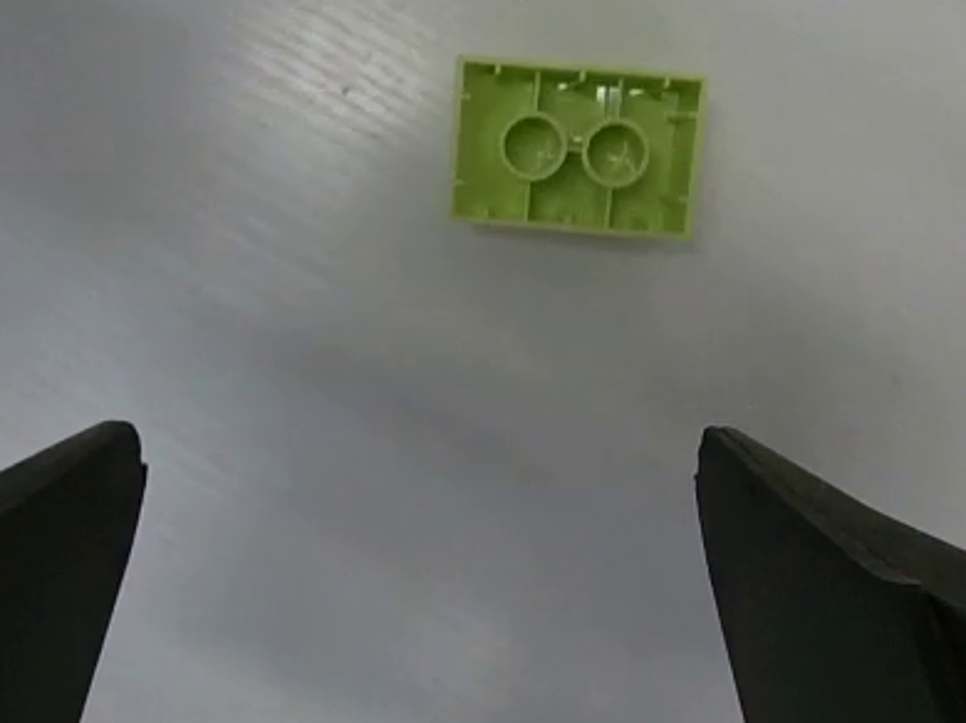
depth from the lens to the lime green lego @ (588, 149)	0.185m
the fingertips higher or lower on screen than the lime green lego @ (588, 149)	Lower
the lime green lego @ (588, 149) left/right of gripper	Right
